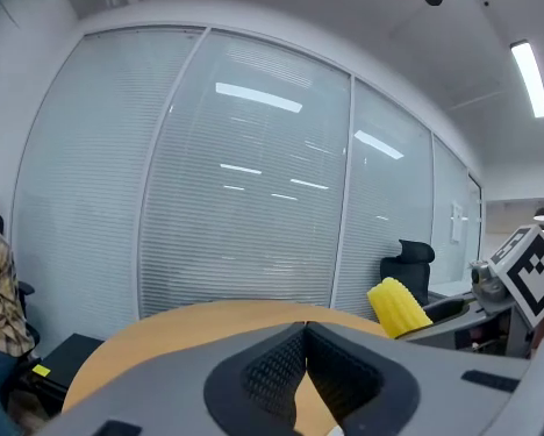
Give me the depth of pixel x=184, y=133. Somewhere near 846 mm.
Judge whether pixel x=415, y=180 lies more than 2000 mm away from the camera. no
At which pixel can you see any table, and how far away, in millimetres? x=201, y=333, 498 mm
